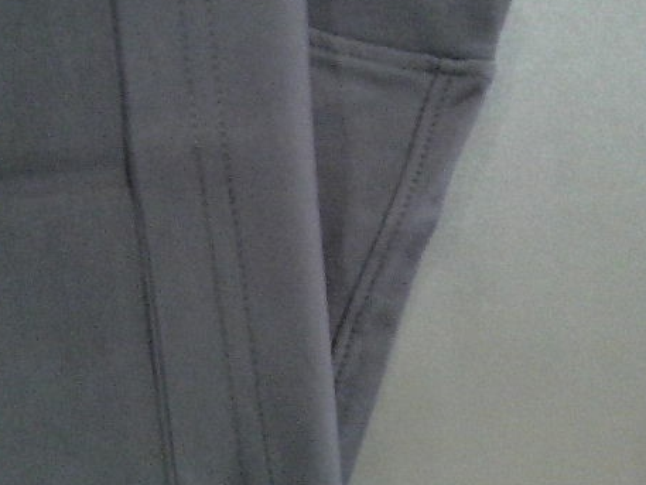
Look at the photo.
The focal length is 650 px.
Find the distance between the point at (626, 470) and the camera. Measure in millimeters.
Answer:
The depth is 176 millimeters.
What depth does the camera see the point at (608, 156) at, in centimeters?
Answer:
Approximately 17.4 centimeters.
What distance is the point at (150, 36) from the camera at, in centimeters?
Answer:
Close to 14.4 centimeters.
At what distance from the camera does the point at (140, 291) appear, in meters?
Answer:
Roughly 0.145 meters from the viewpoint.
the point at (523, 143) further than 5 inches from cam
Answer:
Yes
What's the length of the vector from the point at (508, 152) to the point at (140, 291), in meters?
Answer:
It comes to 0.097 meters.
